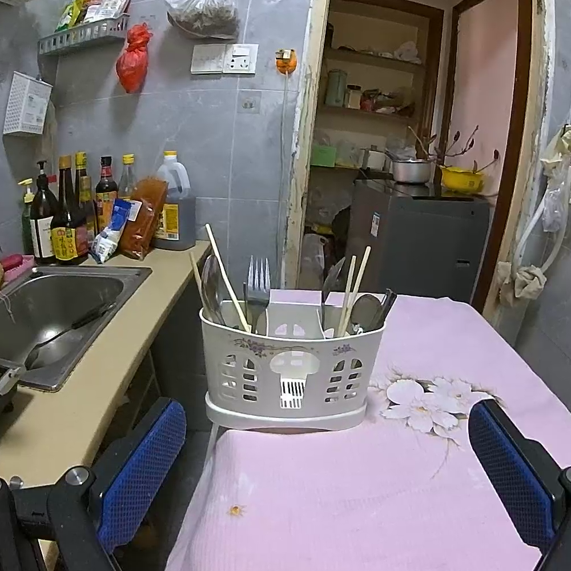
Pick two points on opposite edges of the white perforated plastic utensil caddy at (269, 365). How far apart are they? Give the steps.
Actual span: about 17.3 cm
Edge pixels: (206, 365), (373, 366)
Apparent span = sqrt((373 - 206)^2 + (366 - 365)^2) = 167 px
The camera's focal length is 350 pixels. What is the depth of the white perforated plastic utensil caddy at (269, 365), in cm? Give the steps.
Depth = focal length * actual span / apparent span = 350 * 17.3 / 167 = 36.3 cm
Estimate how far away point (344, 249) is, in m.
1.924
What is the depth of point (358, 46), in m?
1.796
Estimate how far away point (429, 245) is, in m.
1.399
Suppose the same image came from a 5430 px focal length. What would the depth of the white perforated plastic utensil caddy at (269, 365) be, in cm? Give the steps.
Depth = focal length * actual span / apparent span = 5430 * 17.3 / 167 = 562.5 cm
